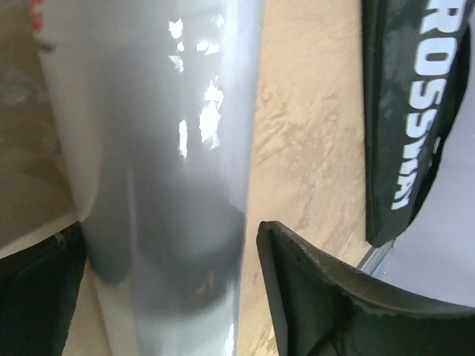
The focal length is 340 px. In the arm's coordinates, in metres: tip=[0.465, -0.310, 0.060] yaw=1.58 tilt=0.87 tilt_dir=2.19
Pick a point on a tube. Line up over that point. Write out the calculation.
Tube: at (160, 135)
Spot straight below the gripper: (181, 227)
Gap right in the picture ~ -0.022 m
Gap up in the picture ~ 0.048 m
Picture right, in the arm's axes = (cos(yaw), sin(yaw)) = (cos(1.58), sin(1.58)) = (-0.009, 1.000)
Picture up, in the arm's axes = (-sin(yaw), cos(yaw)) = (-1.000, -0.009)
Move = gap right * picture right + gap up * picture up = -0.022 * (-0.009, 1.000) + 0.048 * (-1.000, -0.009) = (-0.048, -0.022) m
Target = tip + move = (0.465, -0.310) + (-0.048, -0.022) = (0.417, -0.332) m
Distance to move = sqrt((-0.048)**2 + (-0.022)**2) = 0.053 m
Lined up already (within 0.02 m)? 0.053 >= 0.02, so no
